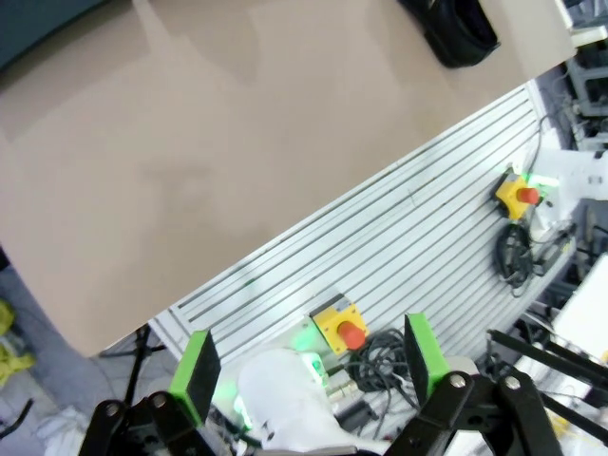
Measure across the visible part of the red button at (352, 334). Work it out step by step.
Physical span: about 4.9 cm
Edges: (344, 322), (360, 346)
Apparent span = sqrt((360 - 344)^2 + (346 - 322)^2) = 29 px
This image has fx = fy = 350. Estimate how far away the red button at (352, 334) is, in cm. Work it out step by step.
Depth = focal length * physical span / apparent span = 350 * 4.9 / 29 = 59.1 cm
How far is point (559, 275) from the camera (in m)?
1.932
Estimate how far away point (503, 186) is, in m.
0.686
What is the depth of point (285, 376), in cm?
52.3
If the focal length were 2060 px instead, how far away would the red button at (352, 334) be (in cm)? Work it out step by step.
Depth = focal length * physical span / apparent span = 2060 * 4.9 / 29 = 348.1 cm
